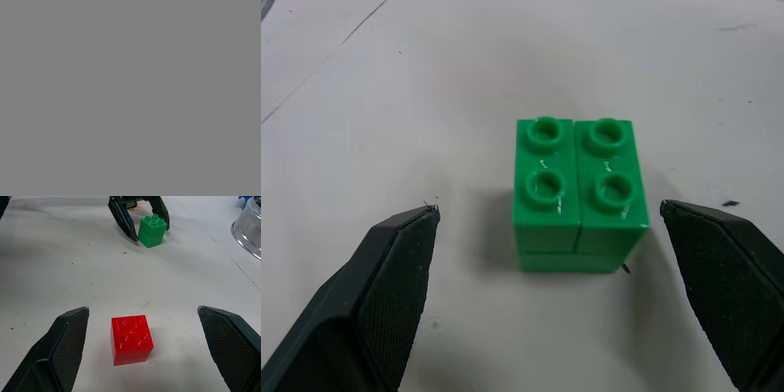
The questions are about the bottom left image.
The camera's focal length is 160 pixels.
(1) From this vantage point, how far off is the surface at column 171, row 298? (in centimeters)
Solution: Approximately 21.3 centimeters
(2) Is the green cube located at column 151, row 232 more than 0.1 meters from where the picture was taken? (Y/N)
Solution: Y
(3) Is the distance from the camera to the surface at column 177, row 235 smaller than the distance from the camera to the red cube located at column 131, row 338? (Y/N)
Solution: N
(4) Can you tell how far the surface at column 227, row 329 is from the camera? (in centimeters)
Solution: Approximately 7.3 centimeters
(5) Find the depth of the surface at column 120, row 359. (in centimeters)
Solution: Approximately 13.5 centimeters
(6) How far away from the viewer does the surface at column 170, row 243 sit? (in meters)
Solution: Approximately 0.300 meters
